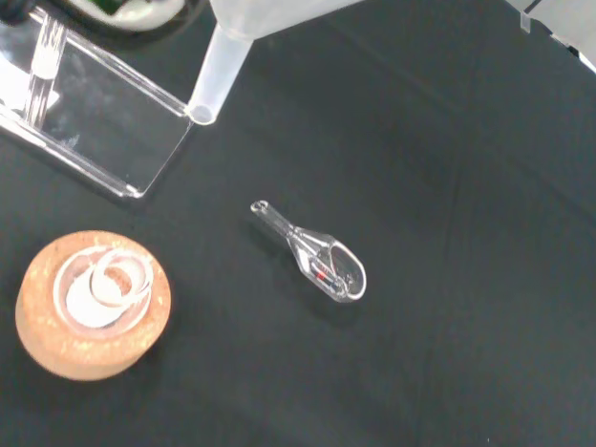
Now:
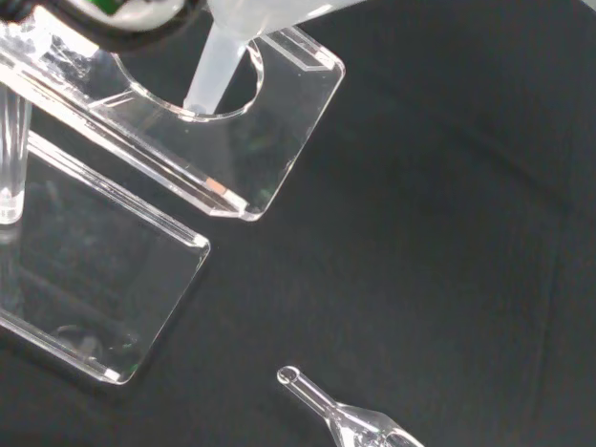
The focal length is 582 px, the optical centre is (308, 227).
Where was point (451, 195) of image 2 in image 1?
[378, 106]
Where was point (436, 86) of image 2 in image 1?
[366, 27]
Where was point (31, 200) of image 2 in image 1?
[63, 64]
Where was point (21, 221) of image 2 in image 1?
[57, 78]
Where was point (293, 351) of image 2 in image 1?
[261, 195]
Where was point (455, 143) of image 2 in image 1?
[381, 70]
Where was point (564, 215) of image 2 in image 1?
[465, 131]
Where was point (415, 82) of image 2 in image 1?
[349, 22]
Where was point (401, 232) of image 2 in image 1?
[340, 126]
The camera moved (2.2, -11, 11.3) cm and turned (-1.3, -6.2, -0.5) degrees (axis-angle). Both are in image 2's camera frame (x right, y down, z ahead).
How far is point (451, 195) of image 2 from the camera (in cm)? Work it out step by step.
Match in image 1: (378, 106)
Lens distortion: small
Without the rotation = (378, 106) rotated by (1.3, 6.2, 0.5) degrees = (445, 91)
Disparity in y = 91 - 195 = -104 px
Pixels from centre = 91 - 227 = -136 px
Depth = (focal length · move down - pixels from centre · move ahead) / disparity = (582 · (-11) - (-136) · 11.3) / (-104) = (-6402 - (-1536.8)) / (-104) = -4865.2 / (-104) = 46.8 cm
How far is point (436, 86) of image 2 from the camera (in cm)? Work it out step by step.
Match in image 1: (366, 27)
Lens distortion: small
Without the rotation = (366, 27) rotated by (1.3, 6.2, 0.5) degrees = (433, 9)
Disparity in y = 9 - 86 = -77 px
Pixels from centre = 9 - 227 = -218 px
Depth = (focal length · move down - pixels from centre · move ahead) / disparity = (582 · (-11) - (-218) · 11.3) / (-77) = (-6402 - (-2463.4)) / (-77) = -3938.6 / (-77) = 51.2 cm
